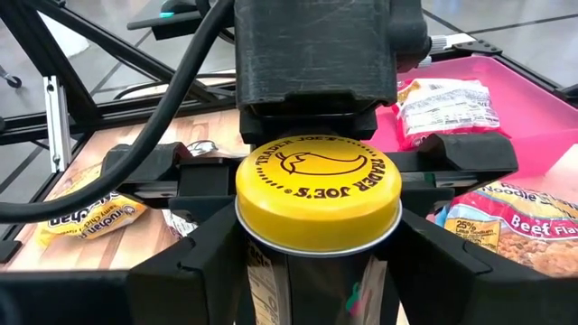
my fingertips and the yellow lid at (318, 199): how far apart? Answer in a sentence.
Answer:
The yellow lid at (318, 199) lies roughly 4cm from the fingertips.
